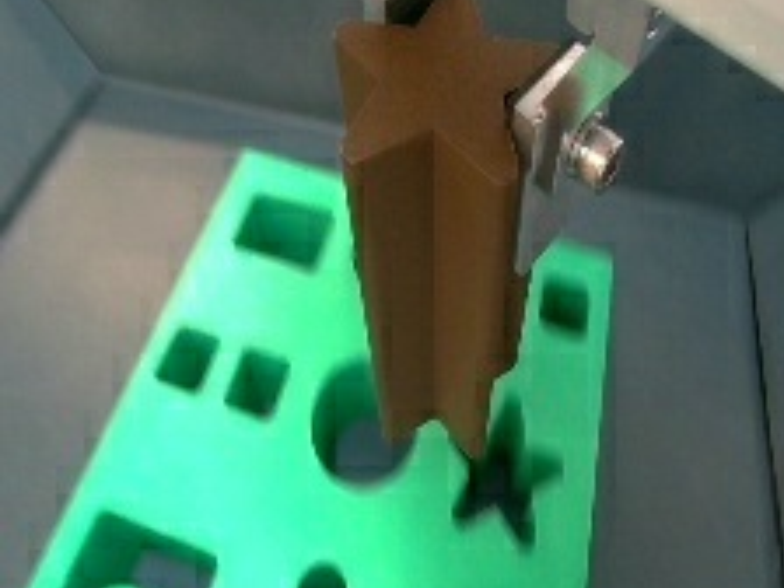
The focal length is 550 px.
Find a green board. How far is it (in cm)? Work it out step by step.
Pixel: (309, 572)
Endpoints: (108, 420), (585, 560)
Size in the image = √((585 − 108)² + (560 − 420)²) = 497 px
True size ≈ 23.4 cm
Distance = focal length × true size ÷ size in the image = 550 × 23.4 ÷ 497 = 25.9 cm
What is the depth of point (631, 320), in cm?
36.3
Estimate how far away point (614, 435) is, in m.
0.327
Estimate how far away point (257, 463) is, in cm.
26.1
